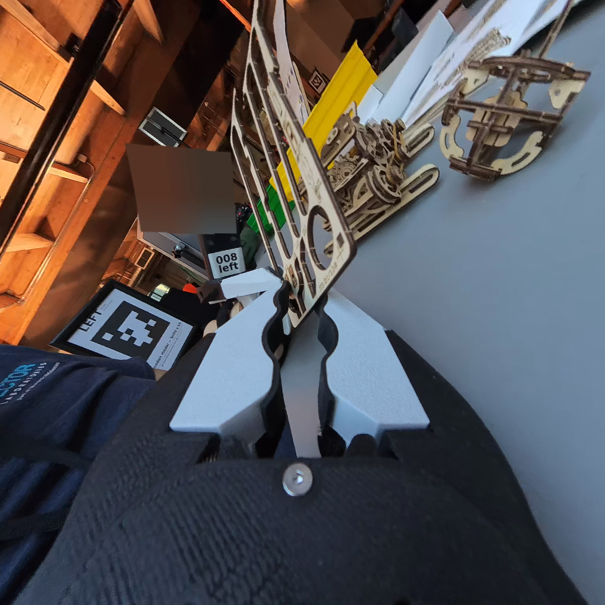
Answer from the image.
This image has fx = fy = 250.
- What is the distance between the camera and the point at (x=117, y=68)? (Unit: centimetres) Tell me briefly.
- Maybe 383.1cm.
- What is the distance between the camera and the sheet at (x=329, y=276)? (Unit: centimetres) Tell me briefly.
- Maybe 10.4cm.
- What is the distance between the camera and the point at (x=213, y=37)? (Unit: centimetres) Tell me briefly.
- Maybe 417.1cm.
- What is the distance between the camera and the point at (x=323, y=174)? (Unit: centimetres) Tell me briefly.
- Maybe 9.3cm.
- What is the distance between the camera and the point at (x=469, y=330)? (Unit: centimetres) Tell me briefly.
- Maybe 12.0cm.
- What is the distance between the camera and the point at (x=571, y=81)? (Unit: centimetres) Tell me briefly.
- Maybe 11.8cm.
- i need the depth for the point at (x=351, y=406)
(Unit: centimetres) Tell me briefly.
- Its depth is about 6.8cm.
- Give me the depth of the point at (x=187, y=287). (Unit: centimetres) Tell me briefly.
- The camera is 496.0cm from the point at (x=187, y=287).
